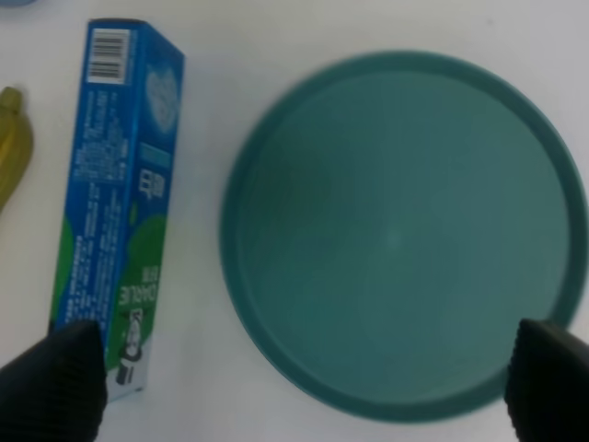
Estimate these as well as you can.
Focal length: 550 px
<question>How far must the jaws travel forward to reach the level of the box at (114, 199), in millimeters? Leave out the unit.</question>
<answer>225</answer>
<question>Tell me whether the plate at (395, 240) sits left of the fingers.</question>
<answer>Nope</answer>
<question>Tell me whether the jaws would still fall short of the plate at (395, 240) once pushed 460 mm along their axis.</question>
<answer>Nope</answer>
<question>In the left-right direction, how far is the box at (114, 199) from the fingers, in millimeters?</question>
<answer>left: 113</answer>
